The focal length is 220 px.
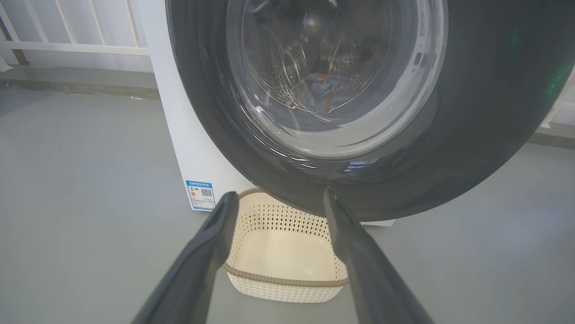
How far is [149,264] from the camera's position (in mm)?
491

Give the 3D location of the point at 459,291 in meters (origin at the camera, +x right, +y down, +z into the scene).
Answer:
(0.401, 0.315, 0.498)

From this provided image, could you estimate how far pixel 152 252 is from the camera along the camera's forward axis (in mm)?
515

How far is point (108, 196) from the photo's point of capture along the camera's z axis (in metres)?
0.627

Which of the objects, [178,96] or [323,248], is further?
[323,248]

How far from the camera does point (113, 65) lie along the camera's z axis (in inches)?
43.36

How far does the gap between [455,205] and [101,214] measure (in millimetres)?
1088

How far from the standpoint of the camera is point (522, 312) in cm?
46.1

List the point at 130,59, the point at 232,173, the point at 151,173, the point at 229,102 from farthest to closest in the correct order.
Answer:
the point at 130,59 > the point at 151,173 > the point at 232,173 > the point at 229,102

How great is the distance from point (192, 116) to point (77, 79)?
3.650 feet

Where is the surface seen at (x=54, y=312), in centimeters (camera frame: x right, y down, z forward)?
(-45.3, 30.2, 39.0)

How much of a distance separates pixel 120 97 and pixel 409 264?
140.0 centimetres

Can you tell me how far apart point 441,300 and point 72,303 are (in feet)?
2.550

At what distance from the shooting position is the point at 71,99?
1.040 meters

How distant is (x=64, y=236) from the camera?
51.8cm

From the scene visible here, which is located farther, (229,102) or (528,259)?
(528,259)

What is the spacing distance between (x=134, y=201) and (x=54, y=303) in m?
0.277

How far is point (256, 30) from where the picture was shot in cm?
36.0

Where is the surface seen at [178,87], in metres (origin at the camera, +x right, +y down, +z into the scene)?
(-0.199, -0.125, 0.396)

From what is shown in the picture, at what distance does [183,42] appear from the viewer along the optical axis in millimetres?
318

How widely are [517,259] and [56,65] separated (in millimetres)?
2111

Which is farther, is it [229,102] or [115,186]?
[115,186]

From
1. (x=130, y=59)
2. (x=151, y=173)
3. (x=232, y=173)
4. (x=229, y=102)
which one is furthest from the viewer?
(x=130, y=59)
